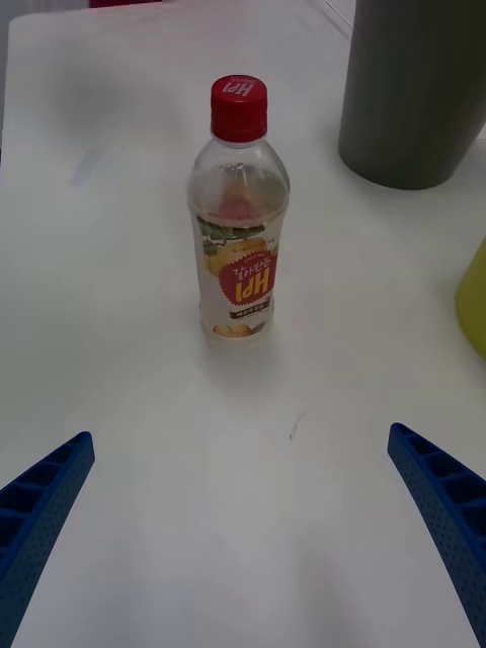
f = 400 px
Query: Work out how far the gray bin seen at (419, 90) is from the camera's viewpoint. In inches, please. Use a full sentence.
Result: The camera is separated from the gray bin seen at (419, 90) by 15.2 inches.
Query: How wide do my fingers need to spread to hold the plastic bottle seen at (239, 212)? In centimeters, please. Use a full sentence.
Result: Edge to edge, the plastic bottle seen at (239, 212) spans 6.1 centimeters.
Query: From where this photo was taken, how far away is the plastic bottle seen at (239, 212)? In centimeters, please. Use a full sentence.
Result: Relative to the camera, the plastic bottle seen at (239, 212) sits at a depth of 23.6 centimeters.
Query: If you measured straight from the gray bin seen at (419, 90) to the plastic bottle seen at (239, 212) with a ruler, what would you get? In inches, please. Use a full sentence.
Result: Measured in 3D, the distance from the gray bin seen at (419, 90) to the plastic bottle seen at (239, 212) is 11.2 inches.
